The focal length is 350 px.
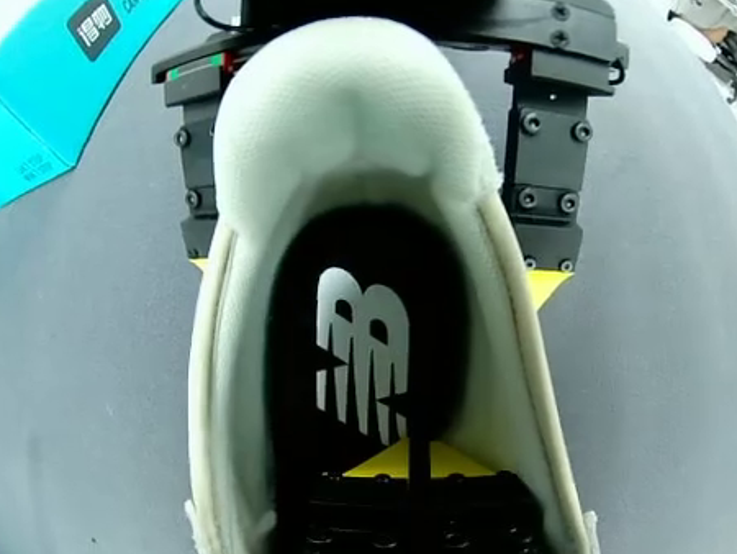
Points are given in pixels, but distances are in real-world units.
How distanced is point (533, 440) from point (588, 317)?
0.106 m

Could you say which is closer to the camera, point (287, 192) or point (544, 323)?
point (287, 192)

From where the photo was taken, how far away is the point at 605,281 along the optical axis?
14.6cm

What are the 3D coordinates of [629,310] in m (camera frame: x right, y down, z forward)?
(0.133, 0.015, 0.141)

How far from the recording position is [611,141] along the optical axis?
173 mm

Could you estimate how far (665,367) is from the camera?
0.426 ft

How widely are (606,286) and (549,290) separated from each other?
0.088 metres

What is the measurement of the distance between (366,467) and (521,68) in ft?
0.368

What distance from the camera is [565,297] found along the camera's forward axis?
14.4 centimetres

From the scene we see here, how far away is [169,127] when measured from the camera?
190mm

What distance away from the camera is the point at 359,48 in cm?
4.4

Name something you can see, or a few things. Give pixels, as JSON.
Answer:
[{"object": "black insole", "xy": [367, 292]}]

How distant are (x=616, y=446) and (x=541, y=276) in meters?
0.114

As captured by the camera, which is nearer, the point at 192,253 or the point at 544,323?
the point at 192,253

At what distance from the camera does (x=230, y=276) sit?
7.1 centimetres

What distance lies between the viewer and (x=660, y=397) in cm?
12.5

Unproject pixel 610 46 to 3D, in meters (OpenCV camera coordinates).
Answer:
(0.053, -0.057, 0.053)

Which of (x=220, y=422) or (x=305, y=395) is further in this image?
(x=305, y=395)
